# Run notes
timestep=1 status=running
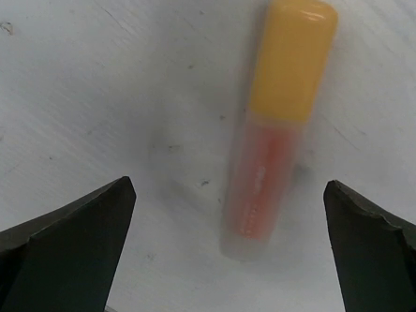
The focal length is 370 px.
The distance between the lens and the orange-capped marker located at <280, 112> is 131 millimetres.
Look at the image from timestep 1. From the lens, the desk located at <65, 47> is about 146 millimetres away.
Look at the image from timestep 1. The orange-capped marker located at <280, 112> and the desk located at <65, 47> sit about 87 millimetres from each other.
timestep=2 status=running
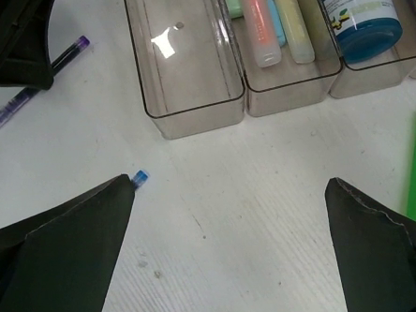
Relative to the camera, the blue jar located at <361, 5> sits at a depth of 280 millimetres.
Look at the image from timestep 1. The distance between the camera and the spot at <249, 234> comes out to 165 millimetres.
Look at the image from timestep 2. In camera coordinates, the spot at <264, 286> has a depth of 299 millimetres.
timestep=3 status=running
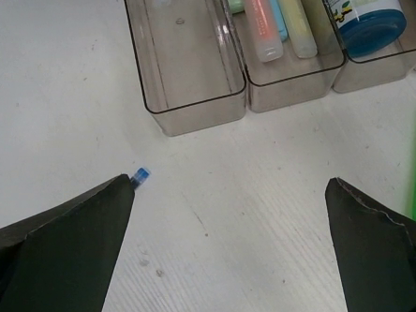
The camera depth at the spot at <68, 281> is 105 millimetres.
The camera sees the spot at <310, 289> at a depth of 289 millimetres.
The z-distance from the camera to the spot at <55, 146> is 340 millimetres.
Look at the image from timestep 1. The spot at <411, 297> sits 70 millimetres from the camera.
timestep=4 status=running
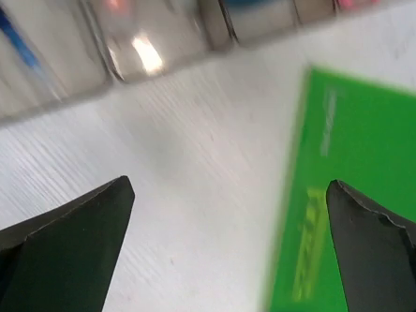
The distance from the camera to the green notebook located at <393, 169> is 327 millimetres.
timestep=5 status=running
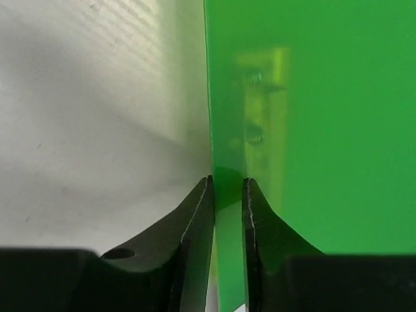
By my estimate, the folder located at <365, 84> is 166 millimetres from the camera.
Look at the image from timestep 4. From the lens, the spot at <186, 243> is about 305 millimetres away.
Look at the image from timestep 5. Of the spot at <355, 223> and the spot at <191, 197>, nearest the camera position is the spot at <191, 197>.
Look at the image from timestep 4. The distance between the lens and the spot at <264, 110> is 301 millimetres.
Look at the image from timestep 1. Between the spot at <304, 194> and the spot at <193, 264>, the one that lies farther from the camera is the spot at <193, 264>.
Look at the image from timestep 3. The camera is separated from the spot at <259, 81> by 333 millimetres.
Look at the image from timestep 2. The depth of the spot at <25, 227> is 99 millimetres.
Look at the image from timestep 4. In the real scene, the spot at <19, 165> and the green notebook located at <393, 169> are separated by 311 millimetres, point to point.
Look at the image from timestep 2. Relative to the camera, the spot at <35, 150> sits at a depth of 346 millimetres.
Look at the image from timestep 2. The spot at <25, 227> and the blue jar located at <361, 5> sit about 285 millimetres from each other.
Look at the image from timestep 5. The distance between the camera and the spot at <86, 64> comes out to 124 millimetres.
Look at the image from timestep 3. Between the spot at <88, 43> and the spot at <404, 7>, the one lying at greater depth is the spot at <88, 43>.
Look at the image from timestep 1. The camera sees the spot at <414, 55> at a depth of 130 millimetres.
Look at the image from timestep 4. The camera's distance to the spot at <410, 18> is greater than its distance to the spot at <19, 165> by 44 millimetres.
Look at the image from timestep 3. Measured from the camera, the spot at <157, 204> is 318 millimetres away.
